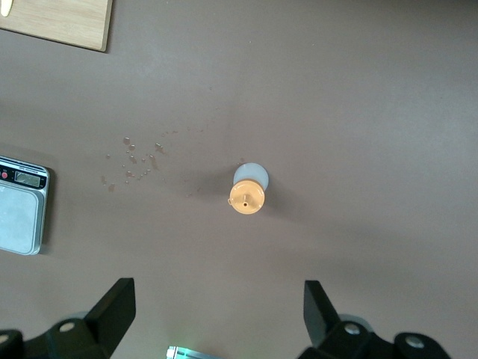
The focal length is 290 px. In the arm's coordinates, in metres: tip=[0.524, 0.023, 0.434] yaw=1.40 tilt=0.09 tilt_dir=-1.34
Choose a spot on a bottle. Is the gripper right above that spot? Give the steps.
Bottle: at (249, 190)
Spot straight below the gripper: (246, 193)
Error right in the picture ≈ 0.003 m
Error up in the picture ≈ 0.004 m
Picture right, in the arm's axes = (cos(yaw), sin(yaw)) = (cos(1.40), sin(1.40)) = (0.170, 0.985)
Picture up, in the arm's axes = (-sin(yaw), cos(yaw)) = (-0.985, 0.170)
Move = error right × picture right + error up × picture up = 0.003 × (0.170, 0.985) + 0.004 × (-0.985, 0.170) = (-0.003, 0.004) m
New position = tip + move = (0.524, 0.023) + (-0.003, 0.004) = (0.521, 0.027) m
Distance to move = √((-0.003)² + 0.004²) = 0.005 m
Lined up (within 0.02 m)? 0.005 < 0.02, so yes
